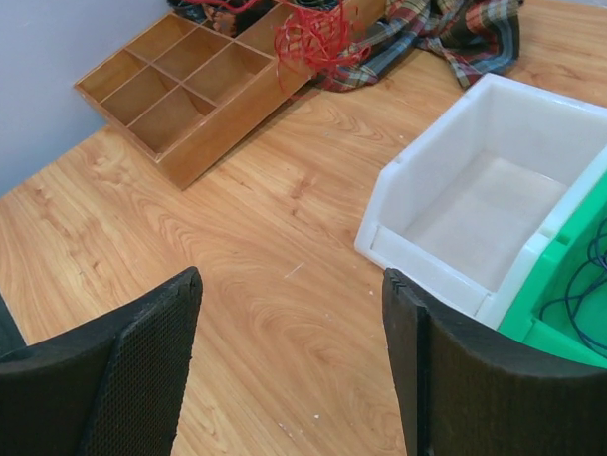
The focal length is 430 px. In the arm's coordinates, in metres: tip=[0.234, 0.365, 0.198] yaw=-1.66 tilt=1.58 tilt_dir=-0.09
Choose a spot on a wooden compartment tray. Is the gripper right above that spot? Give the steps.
Wooden compartment tray: at (185, 91)
Spot straight below the gripper: (356, 428)
Offset right in the image ≈ -0.168 m
Offset up in the image ≈ 0.363 m
Image right, in the arm's axes = (cos(yaw), sin(yaw)) = (cos(-1.66), sin(-1.66)) = (-0.089, -0.996)
Image up, in the arm's axes = (-sin(yaw), cos(yaw)) = (0.996, -0.089)
Move = offset right × image right + offset up × image up = -0.168 × (-0.089, -0.996) + 0.363 × (0.996, -0.089) = (0.377, 0.135) m
New position = tip + move = (0.234, 0.365) + (0.377, 0.135) = (0.611, 0.500) m
Distance to move = √(0.377² + 0.135²) = 0.400 m
Lined up (within 0.02 m)? 0.400 ≥ 0.02, so no
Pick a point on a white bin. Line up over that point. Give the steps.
White bin: at (479, 193)
Spot straight below the gripper: (356, 428)
Offset right in the image ≈ 0.124 m
Offset up in the image ≈ 0.186 m
Image right, in the arm's axes = (cos(yaw), sin(yaw)) = (cos(-1.66), sin(-1.66)) = (-0.089, -0.996)
Image up, in the arm's axes = (-sin(yaw), cos(yaw)) = (0.996, -0.089)
Move = offset right × image right + offset up × image up = 0.124 × (-0.089, -0.996) + 0.186 × (0.996, -0.089) = (0.174, -0.140) m
New position = tip + move = (0.234, 0.365) + (0.174, -0.140) = (0.408, 0.225) m
Distance to move = √(0.174² + (-0.140)²) = 0.223 m
Lined up to begin with (within 0.02 m)? 0.223 ≥ 0.02, so no
